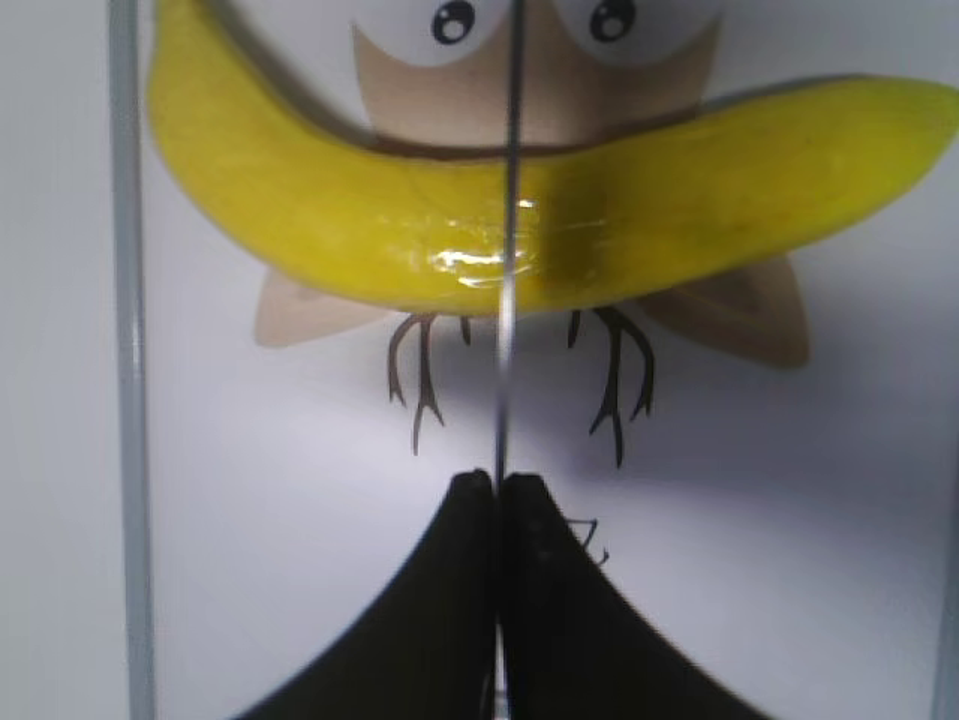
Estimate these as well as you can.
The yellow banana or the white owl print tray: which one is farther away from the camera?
the white owl print tray
